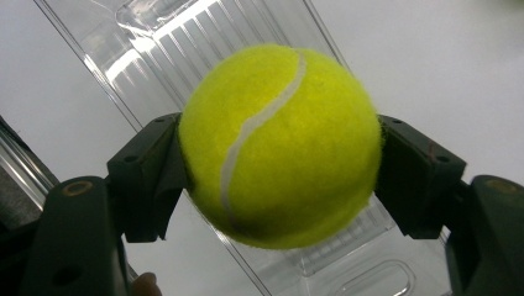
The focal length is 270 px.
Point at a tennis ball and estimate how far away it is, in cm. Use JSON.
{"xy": [278, 127], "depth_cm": 6.0}
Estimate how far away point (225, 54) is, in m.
0.19
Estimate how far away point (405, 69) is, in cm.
19.3
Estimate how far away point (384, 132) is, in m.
0.09
